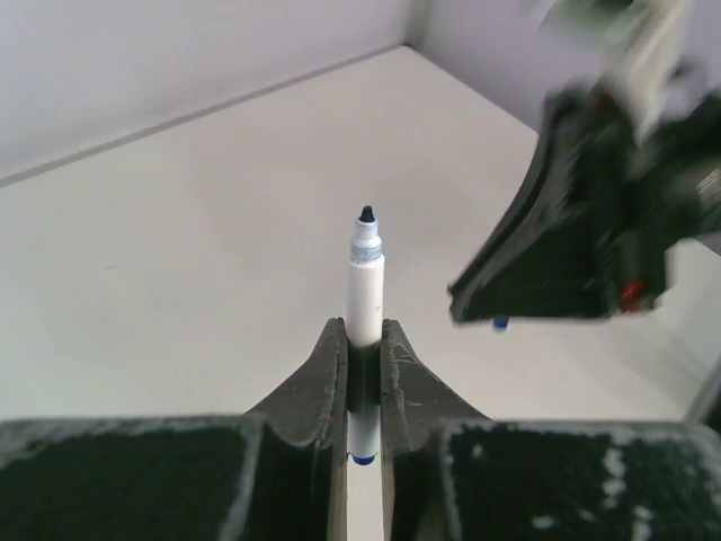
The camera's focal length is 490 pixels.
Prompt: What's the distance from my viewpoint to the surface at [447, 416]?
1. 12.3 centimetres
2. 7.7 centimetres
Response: 2

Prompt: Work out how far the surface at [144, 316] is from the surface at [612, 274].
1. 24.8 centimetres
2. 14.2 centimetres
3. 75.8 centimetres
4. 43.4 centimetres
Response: 4

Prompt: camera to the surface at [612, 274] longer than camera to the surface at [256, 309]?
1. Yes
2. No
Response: 2

